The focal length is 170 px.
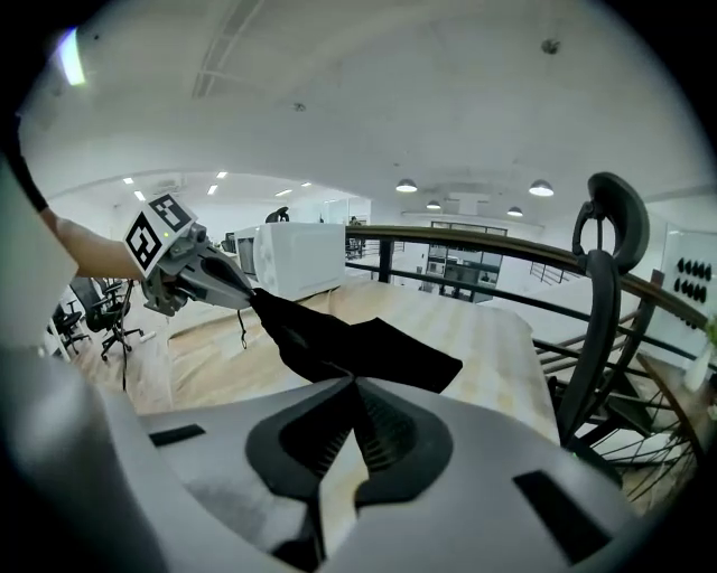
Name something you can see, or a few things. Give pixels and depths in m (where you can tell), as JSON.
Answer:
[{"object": "cord", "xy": [242, 326]}, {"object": "bag", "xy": [359, 345], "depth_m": 0.338}]

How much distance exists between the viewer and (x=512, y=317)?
45.5cm

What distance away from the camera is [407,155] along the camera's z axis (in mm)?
3330

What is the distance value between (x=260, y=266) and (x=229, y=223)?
20.765 ft

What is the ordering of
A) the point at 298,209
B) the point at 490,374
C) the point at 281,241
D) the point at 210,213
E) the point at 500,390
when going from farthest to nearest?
the point at 298,209, the point at 210,213, the point at 281,241, the point at 490,374, the point at 500,390

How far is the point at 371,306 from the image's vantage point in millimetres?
535

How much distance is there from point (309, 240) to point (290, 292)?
0.577ft

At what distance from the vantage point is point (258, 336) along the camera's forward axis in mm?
356

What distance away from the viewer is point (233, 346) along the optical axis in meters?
0.312

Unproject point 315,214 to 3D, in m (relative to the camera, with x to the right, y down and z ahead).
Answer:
(-1.706, -3.173, 6.148)

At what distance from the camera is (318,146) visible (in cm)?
267.2

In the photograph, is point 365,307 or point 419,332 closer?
point 419,332

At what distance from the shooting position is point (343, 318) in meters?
0.456

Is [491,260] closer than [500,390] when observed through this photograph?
No

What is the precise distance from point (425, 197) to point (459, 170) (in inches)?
76.32

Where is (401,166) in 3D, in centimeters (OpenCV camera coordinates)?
(115.2, -349.5, 385.8)

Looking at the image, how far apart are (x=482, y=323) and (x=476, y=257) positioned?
7014 millimetres

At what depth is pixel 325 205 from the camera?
5988mm
